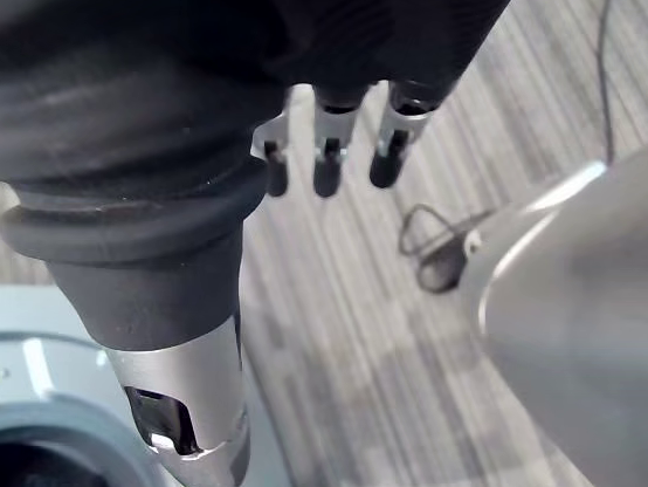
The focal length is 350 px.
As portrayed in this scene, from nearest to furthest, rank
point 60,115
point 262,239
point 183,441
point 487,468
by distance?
point 60,115, point 183,441, point 487,468, point 262,239

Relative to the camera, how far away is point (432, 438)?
0.579m

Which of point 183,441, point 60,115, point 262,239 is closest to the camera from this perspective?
point 60,115

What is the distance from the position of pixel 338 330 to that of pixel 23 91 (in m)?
0.643

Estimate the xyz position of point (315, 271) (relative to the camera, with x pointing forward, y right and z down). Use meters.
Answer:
(0.685, -0.018, 0.053)

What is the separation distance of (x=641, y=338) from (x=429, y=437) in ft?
1.689

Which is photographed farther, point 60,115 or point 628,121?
point 628,121

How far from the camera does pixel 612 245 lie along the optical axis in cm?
16.4

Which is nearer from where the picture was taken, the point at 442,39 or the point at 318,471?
the point at 442,39

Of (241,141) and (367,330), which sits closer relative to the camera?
(241,141)

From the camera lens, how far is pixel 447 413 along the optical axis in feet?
1.888

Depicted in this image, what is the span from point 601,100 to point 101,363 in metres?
0.800

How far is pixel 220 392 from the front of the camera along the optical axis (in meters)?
0.077

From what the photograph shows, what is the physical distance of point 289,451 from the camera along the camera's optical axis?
2.162 feet

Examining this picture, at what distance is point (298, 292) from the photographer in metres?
0.692

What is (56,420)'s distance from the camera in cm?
35.1

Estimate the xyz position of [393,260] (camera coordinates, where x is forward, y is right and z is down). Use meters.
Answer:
(0.640, 0.124, 0.030)

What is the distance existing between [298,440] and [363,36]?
715mm

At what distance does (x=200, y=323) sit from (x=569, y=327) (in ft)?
0.607

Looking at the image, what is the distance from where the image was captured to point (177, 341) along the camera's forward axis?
0.065 metres

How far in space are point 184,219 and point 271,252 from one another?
67.1 cm

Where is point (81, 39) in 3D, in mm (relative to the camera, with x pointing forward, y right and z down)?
(41, -28, -24)

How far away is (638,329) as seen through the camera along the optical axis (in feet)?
0.490
